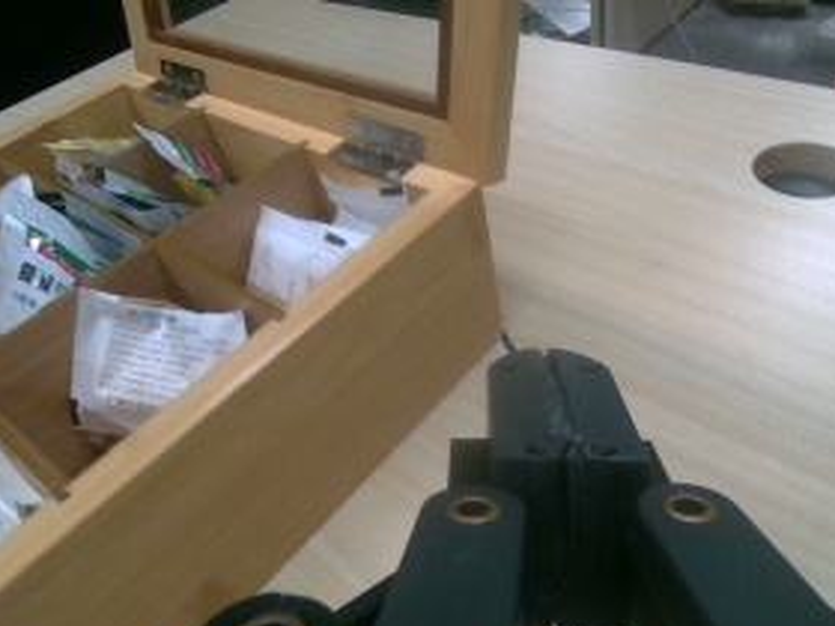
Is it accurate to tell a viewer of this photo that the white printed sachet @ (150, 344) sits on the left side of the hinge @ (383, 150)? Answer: yes
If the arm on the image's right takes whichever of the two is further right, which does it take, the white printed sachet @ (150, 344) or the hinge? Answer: the hinge
